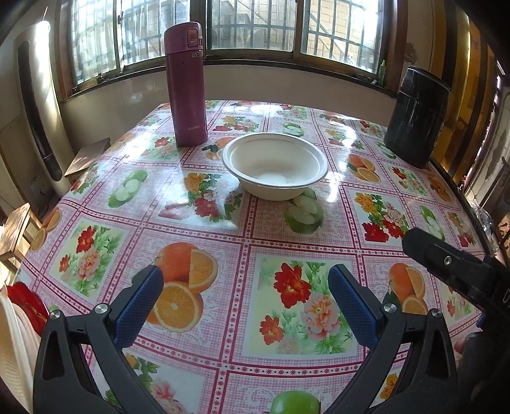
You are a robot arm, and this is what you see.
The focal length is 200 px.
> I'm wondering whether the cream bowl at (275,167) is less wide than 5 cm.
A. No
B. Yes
A
